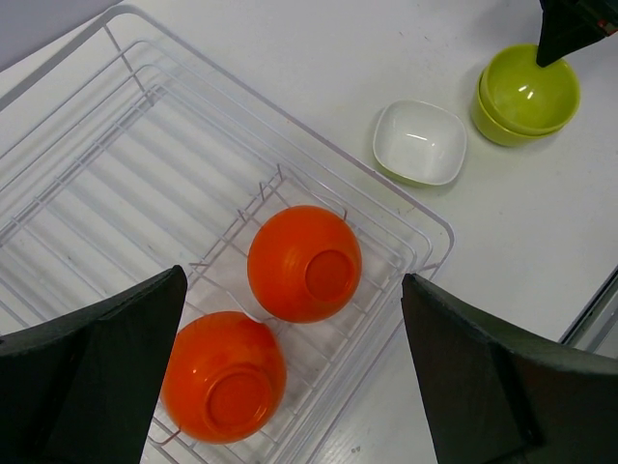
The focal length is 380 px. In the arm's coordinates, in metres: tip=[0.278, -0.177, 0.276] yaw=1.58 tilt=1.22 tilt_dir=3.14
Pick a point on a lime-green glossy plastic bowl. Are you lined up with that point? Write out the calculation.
Lime-green glossy plastic bowl: at (488, 126)
Spot straight below the gripper: (290, 335)
Gap right in the image ≈ 0.228 m
Gap up in the image ≈ 0.244 m
Image right, in the arm's axes = (cos(yaw), sin(yaw)) = (cos(1.58), sin(1.58)) = (-0.009, 1.000)
Image up, in the arm's axes = (-sin(yaw), cos(yaw)) = (-1.000, -0.009)
Move = gap right × image right + gap up × image up = 0.228 × (-0.009, 1.000) + 0.244 × (-1.000, -0.009) = (-0.246, 0.226) m
Goal = tip + move = (0.278, -0.177) + (-0.246, 0.226) = (0.032, 0.049) m
Distance to move = √((-0.246)² + 0.226²) = 0.334 m
Lined up (within 0.02 m)? 0.334 ≥ 0.02, so no
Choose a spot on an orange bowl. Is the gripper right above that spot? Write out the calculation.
Orange bowl: at (303, 263)
Spot straight below the gripper: (290, 335)
Gap right in the image ≈ 0.008 m
Gap up in the image ≈ 0.049 m
Image right, in the arm's axes = (cos(yaw), sin(yaw)) = (cos(1.58), sin(1.58)) = (-0.009, 1.000)
Image up, in the arm's axes = (-sin(yaw), cos(yaw)) = (-1.000, -0.009)
Move = gap right × image right + gap up × image up = 0.008 × (-0.009, 1.000) + 0.049 × (-1.000, -0.009) = (-0.049, 0.008) m
Goal = tip + move = (0.278, -0.177) + (-0.049, 0.008) = (0.229, -0.169) m
Distance to move = √((-0.049)² + 0.008²) = 0.050 m
Lined up (within 0.02 m)? 0.050 ≥ 0.02, so no
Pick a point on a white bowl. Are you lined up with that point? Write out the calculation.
White bowl: at (419, 139)
Spot straight below the gripper: (290, 335)
Gap right in the image ≈ 0.151 m
Gap up in the image ≈ 0.237 m
Image right, in the arm's axes = (cos(yaw), sin(yaw)) = (cos(1.58), sin(1.58)) = (-0.009, 1.000)
Image up, in the arm's axes = (-sin(yaw), cos(yaw)) = (-1.000, -0.009)
Move = gap right × image right + gap up × image up = 0.151 × (-0.009, 1.000) + 0.237 × (-1.000, -0.009) = (-0.238, 0.149) m
Goal = tip + move = (0.278, -0.177) + (-0.238, 0.149) = (0.040, -0.028) m
Distance to move = √((-0.238)² + 0.149²) = 0.281 m
Lined up (within 0.02 m)? 0.281 ≥ 0.02, so no
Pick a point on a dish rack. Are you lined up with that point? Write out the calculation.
Dish rack: at (155, 163)
Spot straight below the gripper: (290, 335)
Gap right in the image ≈ -0.168 m
Gap up in the image ≈ 0.195 m
Image right, in the arm's axes = (cos(yaw), sin(yaw)) = (cos(1.58), sin(1.58)) = (-0.009, 1.000)
Image up, in the arm's axes = (-sin(yaw), cos(yaw)) = (-1.000, -0.009)
Move = gap right × image right + gap up × image up = -0.168 × (-0.009, 1.000) + 0.195 × (-1.000, -0.009) = (-0.193, -0.170) m
Goal = tip + move = (0.278, -0.177) + (-0.193, -0.170) = (0.085, -0.347) m
Distance to move = √((-0.193)² + (-0.170)²) = 0.257 m
Lined up (within 0.02 m)? 0.257 ≥ 0.02, so no
